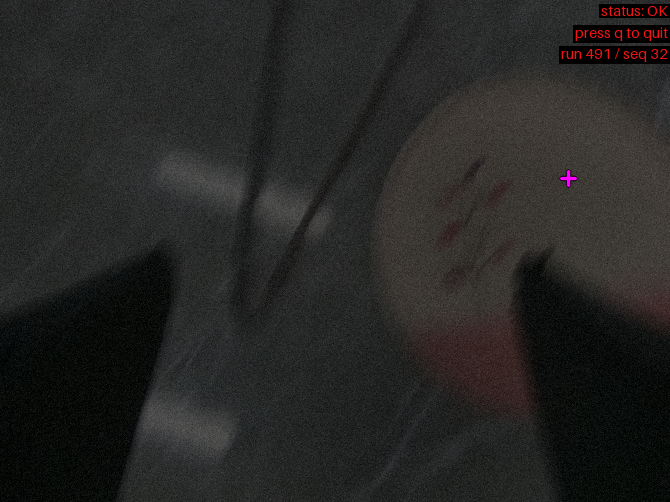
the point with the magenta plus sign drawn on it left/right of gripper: Right
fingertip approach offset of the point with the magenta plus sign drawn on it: 17.1 cm
